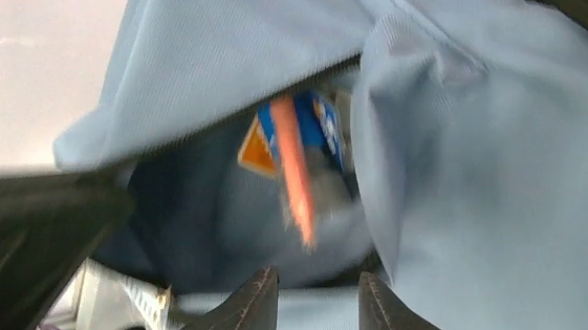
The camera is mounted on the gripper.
Would the gripper still be short of the orange pen at x=283, y=113 after advancing 6 cm in the direction it points? Yes or no?
Yes.
Would the gripper still be short of the bag at x=558, y=209 after advancing 1.8 cm in the direction it points? Yes or no?
Yes.
distance left right from fingers to the bag at x=558, y=209? Measure in cm. Answer in a sentence.
My estimate is 9.3 cm to the right.
left or right to line up w/ the orange pen at x=283, y=113? Tell me briefly.
Left, as far as I can tell.
